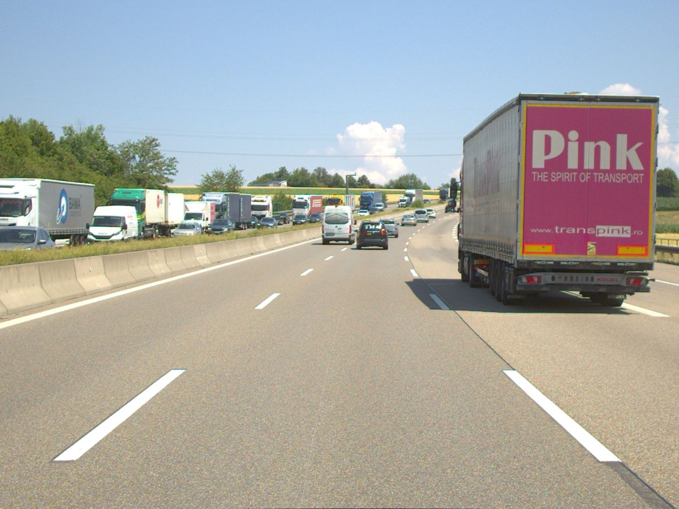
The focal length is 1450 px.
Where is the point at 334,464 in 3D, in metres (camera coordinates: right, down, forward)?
(-0.04, 1.37, 9.57)

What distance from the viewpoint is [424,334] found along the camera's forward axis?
21177 millimetres

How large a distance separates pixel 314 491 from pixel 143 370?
7.38 metres

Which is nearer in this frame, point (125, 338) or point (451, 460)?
point (451, 460)

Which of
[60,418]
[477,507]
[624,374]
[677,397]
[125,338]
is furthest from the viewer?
[125,338]

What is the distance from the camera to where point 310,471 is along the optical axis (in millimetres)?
9421

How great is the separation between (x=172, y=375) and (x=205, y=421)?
3647 millimetres

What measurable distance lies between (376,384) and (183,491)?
6.16 m

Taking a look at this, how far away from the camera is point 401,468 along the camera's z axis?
31.1ft

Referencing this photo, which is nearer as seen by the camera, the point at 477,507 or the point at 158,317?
the point at 477,507

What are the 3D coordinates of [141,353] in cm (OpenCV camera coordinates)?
(-241, 120, 1771)

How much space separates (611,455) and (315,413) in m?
3.03

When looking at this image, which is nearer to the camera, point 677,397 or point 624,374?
point 677,397

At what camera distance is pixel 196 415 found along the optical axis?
12067 millimetres

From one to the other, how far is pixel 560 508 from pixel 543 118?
707 inches

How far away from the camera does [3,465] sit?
9.40 metres

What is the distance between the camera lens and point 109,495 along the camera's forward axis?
27.8 ft

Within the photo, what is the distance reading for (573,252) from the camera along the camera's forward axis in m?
25.2

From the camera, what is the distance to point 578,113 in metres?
25.4

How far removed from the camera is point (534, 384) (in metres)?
14.5

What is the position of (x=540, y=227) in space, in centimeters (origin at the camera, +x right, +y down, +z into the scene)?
(353, -48, 2555)

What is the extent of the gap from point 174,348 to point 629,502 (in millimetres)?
10887

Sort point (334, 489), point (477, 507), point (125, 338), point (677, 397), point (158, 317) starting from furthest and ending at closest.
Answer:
point (158, 317) → point (125, 338) → point (677, 397) → point (334, 489) → point (477, 507)
